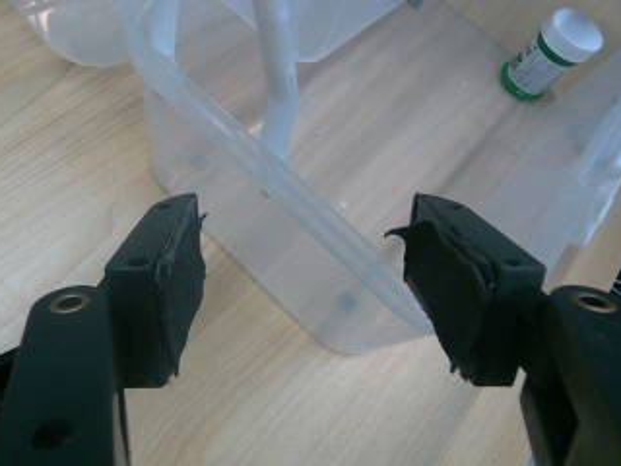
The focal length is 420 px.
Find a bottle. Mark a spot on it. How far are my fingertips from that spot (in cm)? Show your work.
Where the fingertips would meet: pixel (294, 214), depth ≈ 10.8 cm
Bottle: pixel (567, 41), depth ≈ 29.2 cm
Forward = object depth - fingertip depth = 29.2 - 10.8 = 18.4 cm
Right of the fingertips ≈ 20.0 cm
Down from the fingertips ≈ -12.9 cm
Total distance = √(forward² + right² + down²) = √(18.4² + 20.0² + (-12.9)²) = 30.1 cm
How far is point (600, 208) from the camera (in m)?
0.235
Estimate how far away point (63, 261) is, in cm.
21.5
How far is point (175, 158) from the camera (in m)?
0.206
